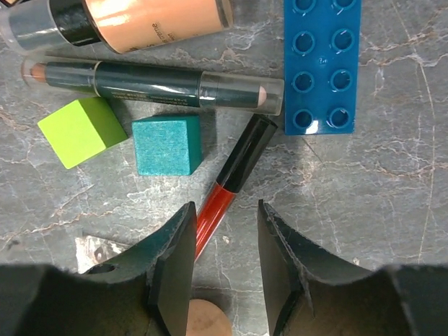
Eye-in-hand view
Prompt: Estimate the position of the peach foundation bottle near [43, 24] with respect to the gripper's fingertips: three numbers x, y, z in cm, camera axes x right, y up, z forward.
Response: (-7.4, 7.7, -2.4)

